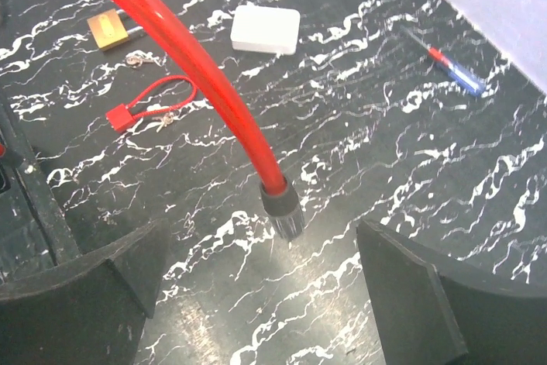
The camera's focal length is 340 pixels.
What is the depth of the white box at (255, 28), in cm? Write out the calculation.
Actual size ~ 10.4 cm
Opposite edges: (232, 26), (297, 33)
Size in the image = sqrt((297 - 232)**2 + (33 - 26)**2) = 65 px
Depth = focal length * actual size / size in the image = 340 * 10.4 / 65 = 54.4 cm
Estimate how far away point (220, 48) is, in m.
0.545
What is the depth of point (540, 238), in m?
0.447
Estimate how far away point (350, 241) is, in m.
0.449
